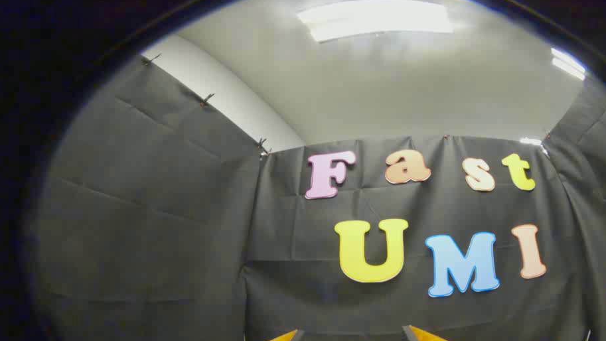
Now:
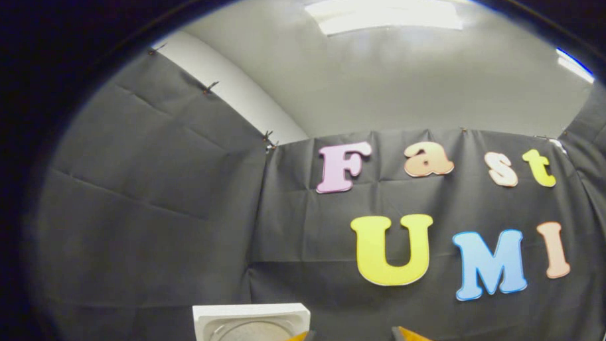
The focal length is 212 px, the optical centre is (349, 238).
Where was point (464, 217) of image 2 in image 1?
[439, 221]
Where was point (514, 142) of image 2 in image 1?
[494, 147]
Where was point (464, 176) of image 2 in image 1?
[442, 182]
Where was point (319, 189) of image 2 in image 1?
[307, 195]
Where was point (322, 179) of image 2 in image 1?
[310, 186]
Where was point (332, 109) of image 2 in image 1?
[324, 112]
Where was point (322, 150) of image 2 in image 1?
[310, 159]
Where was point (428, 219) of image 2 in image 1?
[404, 223]
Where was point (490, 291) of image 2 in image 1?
[462, 289]
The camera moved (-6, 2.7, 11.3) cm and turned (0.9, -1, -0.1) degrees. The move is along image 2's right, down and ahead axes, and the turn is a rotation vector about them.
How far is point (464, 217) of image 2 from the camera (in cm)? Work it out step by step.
In image 1: (439, 221)
Lens distortion: too large to triangulate
Depth ≈ 80.9 cm
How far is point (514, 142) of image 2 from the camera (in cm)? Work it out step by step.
In image 1: (494, 147)
Lens distortion: too large to triangulate
Depth ≈ 86.1 cm
